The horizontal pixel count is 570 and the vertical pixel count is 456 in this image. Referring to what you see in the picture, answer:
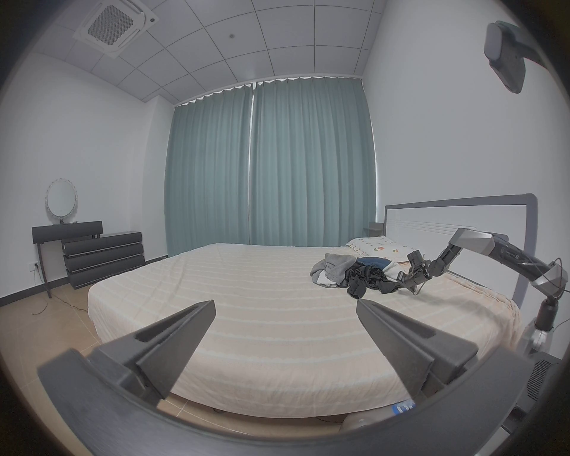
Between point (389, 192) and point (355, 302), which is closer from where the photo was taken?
point (355, 302)

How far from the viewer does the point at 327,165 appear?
6.144ft

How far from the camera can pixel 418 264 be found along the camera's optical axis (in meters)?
0.453

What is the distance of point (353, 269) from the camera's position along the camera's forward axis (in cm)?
77.1

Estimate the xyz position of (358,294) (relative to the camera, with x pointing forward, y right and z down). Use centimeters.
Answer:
(59.0, 31.6, 28.8)

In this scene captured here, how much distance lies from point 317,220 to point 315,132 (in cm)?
119.2

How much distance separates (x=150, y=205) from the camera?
6.557 feet

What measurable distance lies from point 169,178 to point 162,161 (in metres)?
0.360

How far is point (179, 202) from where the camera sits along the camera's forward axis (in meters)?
2.211

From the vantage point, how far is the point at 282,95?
1849mm

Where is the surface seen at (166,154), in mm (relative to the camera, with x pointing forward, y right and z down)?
(2184, -2113, -1312)

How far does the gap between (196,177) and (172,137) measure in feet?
3.483

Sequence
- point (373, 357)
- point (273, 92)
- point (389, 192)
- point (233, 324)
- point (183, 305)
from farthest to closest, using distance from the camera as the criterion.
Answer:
1. point (273, 92)
2. point (389, 192)
3. point (183, 305)
4. point (233, 324)
5. point (373, 357)

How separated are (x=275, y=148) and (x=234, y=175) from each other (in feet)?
2.227

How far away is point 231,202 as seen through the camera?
208.4 cm

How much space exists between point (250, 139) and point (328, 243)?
179.9cm

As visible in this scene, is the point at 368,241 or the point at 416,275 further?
the point at 368,241

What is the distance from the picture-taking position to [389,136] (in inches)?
52.71

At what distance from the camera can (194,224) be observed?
7.214 ft

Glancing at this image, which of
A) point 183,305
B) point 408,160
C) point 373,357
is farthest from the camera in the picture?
point 408,160

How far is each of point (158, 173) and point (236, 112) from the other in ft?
5.380

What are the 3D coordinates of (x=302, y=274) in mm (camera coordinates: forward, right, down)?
(881, 106, 273)

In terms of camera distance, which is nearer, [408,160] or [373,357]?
[373,357]
